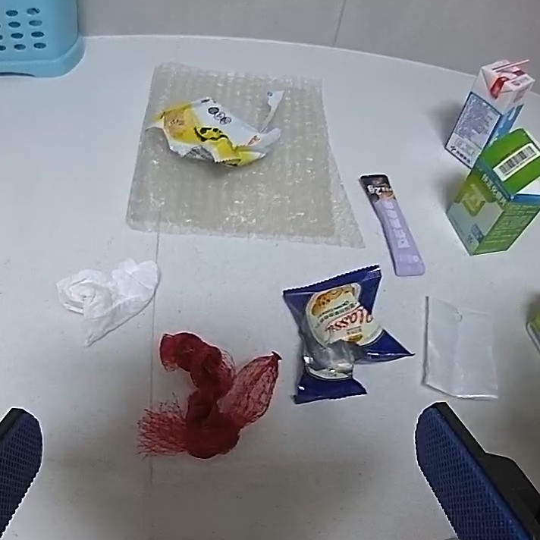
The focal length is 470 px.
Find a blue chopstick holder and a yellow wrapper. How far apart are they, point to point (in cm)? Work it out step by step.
Blue chopstick holder: at (7, 17), depth ≈ 39.3 cm
Yellow wrapper: at (212, 135), depth ≈ 35.7 cm
Offset across the image ≈ 27.3 cm
Depth offset = 39.3 - 35.7 = 3.6 cm
Distance = √(offset across the image² + depth offset²) = √(27.3² + 3.6²) = 27.5 cm
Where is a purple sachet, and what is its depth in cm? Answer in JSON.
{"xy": [398, 226], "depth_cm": 36.6}
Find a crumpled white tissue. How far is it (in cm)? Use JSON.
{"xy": [110, 290], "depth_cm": 29.5}
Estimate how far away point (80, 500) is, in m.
0.240
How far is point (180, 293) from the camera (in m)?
0.321
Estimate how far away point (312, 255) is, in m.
0.349
